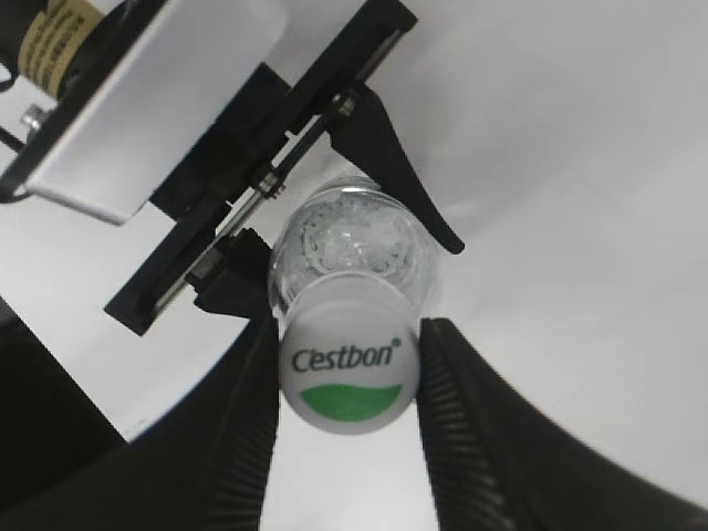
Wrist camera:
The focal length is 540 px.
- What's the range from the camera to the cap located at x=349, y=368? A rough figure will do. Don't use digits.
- eleven centimetres
